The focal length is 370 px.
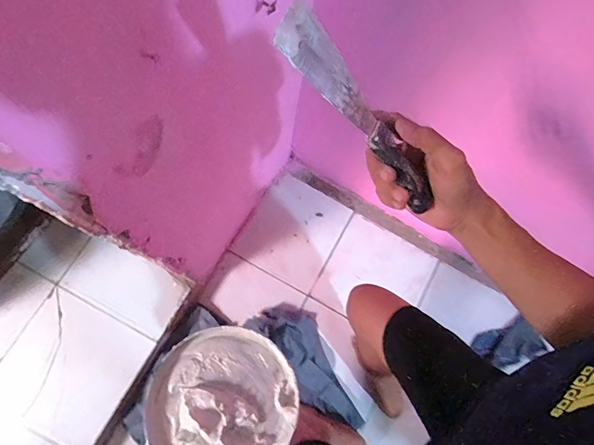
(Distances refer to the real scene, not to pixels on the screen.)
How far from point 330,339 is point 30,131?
0.950 metres

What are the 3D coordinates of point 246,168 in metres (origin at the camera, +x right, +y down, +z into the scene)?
(-0.129, -0.136, 0.958)

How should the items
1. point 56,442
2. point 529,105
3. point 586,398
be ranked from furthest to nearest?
point 56,442 → point 529,105 → point 586,398

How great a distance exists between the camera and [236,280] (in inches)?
42.94

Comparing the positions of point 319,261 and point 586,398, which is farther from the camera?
point 319,261

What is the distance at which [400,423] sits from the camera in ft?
3.284

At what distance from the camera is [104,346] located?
938mm

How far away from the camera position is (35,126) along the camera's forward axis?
0.876 feet

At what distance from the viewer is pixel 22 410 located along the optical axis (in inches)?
35.13

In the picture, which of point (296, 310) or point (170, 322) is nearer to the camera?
point (170, 322)

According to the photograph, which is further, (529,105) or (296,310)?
(296,310)

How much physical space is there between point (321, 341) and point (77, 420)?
0.637 meters

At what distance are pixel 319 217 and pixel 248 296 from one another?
1.053 feet

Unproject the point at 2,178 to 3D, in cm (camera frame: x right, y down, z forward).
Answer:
(-20.2, -3.0, 25.8)

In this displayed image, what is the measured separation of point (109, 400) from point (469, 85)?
41.41 inches

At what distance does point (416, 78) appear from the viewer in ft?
2.315

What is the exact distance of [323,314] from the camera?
1089 mm

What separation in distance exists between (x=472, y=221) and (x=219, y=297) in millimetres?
850

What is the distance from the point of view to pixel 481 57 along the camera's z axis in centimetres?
56.8

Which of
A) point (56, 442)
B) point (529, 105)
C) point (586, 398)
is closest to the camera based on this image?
point (586, 398)

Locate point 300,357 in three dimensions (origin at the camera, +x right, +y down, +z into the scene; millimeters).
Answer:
(9, 374, 1027)

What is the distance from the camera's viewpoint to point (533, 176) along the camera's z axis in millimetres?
715

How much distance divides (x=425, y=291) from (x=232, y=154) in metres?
0.697
